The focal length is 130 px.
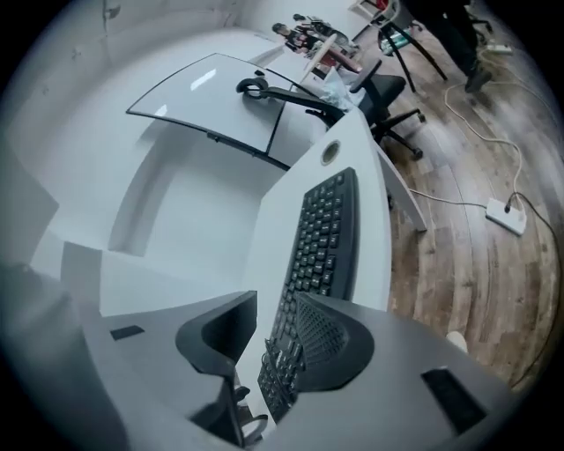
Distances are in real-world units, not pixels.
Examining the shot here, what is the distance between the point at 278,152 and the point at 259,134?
0.42 metres

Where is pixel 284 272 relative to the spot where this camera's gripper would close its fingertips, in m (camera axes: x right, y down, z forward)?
(0.013, 0.052, 0.185)

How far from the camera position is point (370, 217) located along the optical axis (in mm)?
146

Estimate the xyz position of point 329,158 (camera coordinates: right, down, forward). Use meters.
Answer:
(0.103, -0.147, 0.261)

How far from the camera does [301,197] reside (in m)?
0.32

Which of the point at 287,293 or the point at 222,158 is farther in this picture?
the point at 222,158

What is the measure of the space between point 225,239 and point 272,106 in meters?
0.96

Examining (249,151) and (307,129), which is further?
(307,129)

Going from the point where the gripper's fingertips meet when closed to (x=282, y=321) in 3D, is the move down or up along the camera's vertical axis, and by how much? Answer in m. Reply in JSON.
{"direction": "down", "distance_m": 0.113}

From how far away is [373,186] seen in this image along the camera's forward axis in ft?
0.50

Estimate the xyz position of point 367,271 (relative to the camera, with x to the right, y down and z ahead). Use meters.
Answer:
(0.096, 0.050, 0.129)

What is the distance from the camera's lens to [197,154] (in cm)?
75.8

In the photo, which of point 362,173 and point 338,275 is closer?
point 338,275

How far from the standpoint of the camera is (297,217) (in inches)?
12.45

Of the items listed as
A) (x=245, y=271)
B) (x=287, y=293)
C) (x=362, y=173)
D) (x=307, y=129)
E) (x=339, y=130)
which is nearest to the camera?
(x=362, y=173)

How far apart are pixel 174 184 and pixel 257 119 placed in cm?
64.4

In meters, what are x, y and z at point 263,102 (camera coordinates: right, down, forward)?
(-0.124, -0.842, 0.712)

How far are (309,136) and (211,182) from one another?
1145 mm

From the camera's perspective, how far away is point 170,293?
457 mm

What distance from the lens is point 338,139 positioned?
24.4 centimetres

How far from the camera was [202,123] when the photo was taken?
515 mm

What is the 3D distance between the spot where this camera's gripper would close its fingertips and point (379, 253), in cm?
11.6

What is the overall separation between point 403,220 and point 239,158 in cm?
123.3

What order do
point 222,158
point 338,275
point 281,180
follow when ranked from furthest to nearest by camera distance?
point 222,158, point 281,180, point 338,275

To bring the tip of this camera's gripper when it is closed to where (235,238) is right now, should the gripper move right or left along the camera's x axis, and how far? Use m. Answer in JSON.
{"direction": "left", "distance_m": 0.276}

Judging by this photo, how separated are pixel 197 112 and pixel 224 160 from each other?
1.186 feet

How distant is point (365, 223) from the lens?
149 mm
